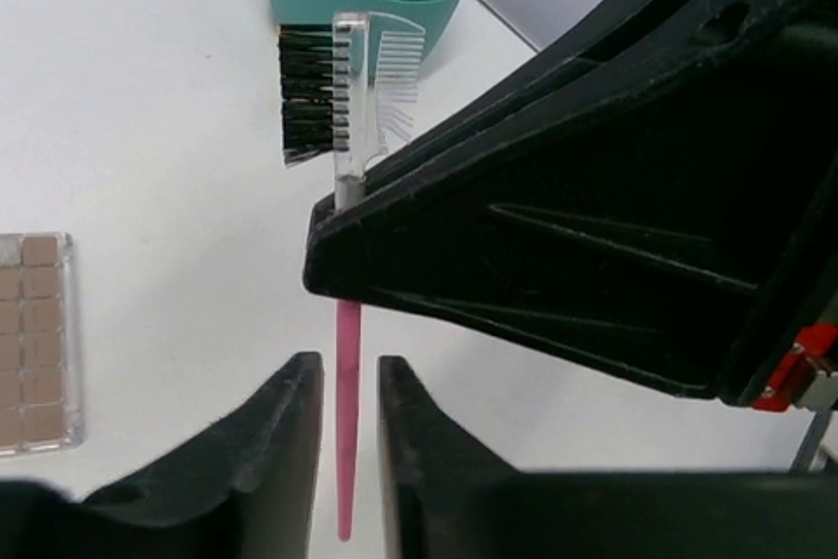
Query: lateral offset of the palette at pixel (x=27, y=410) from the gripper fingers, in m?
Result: left: 0.177 meters
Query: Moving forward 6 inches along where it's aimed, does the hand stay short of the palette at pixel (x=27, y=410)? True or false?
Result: false
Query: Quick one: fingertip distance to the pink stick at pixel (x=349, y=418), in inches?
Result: 0.6 inches
